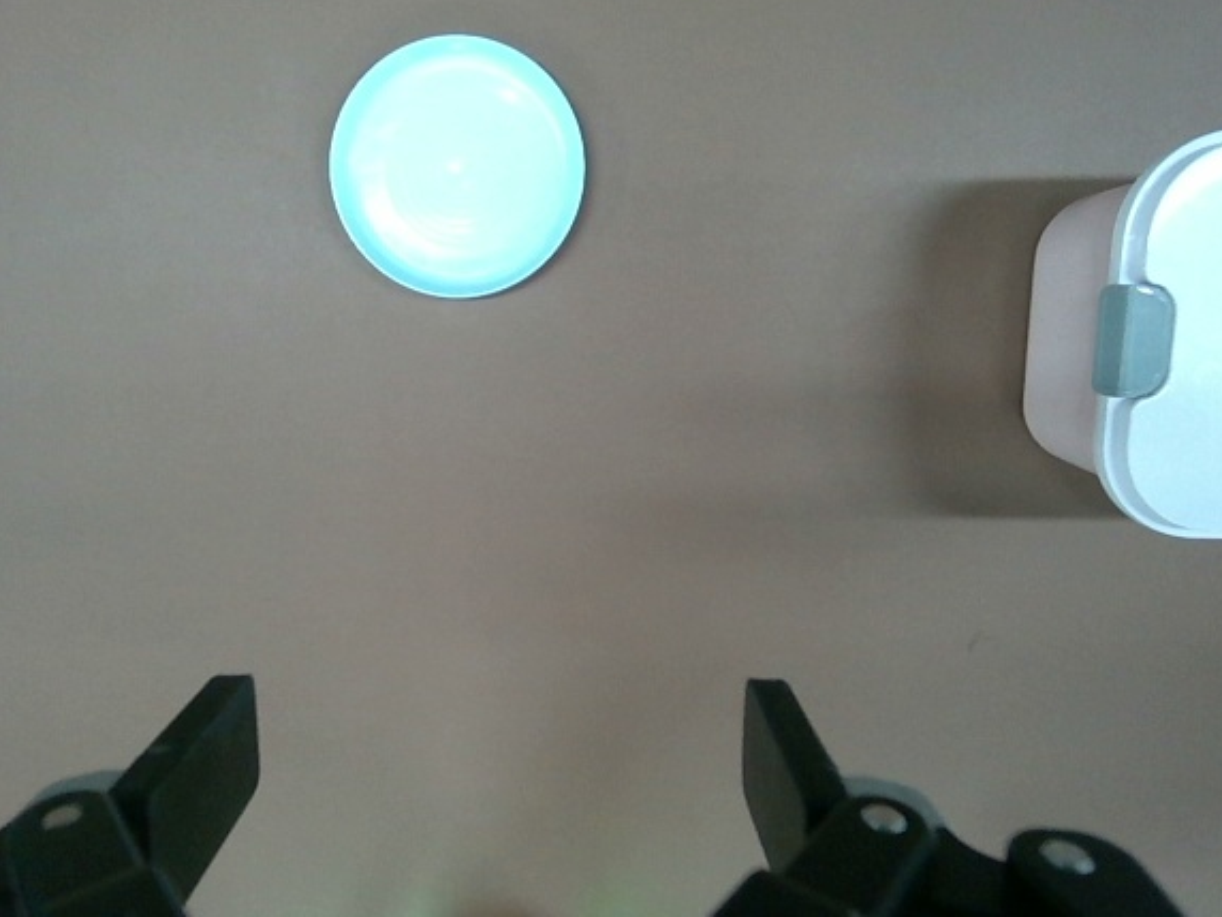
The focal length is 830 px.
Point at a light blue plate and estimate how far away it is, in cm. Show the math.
Location: (456, 142)
Opposite edges: (457, 35), (457, 296)
Span in the image = 296 - 35 = 261 px
True span ~ 18.5 cm
Depth = focal length * true span / span in the image = 830 * 18.5 / 261 = 58.8 cm
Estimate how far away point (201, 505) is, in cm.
65.8
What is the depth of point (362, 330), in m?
0.64
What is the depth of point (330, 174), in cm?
60.2
